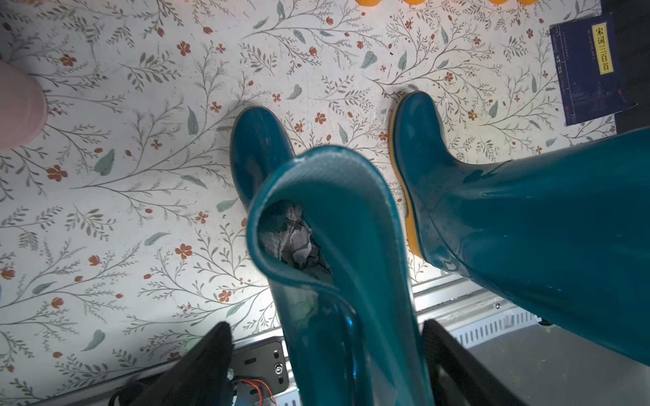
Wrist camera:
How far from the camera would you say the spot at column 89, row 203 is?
around 0.273 m
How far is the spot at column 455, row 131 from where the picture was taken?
around 0.396 m
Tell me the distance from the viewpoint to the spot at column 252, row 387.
around 0.304 m
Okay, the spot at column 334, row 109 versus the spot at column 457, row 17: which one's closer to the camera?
the spot at column 334, row 109
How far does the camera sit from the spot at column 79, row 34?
around 0.271 m
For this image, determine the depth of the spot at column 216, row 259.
around 0.305 m
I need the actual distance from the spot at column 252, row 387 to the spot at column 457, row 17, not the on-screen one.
around 0.633 m
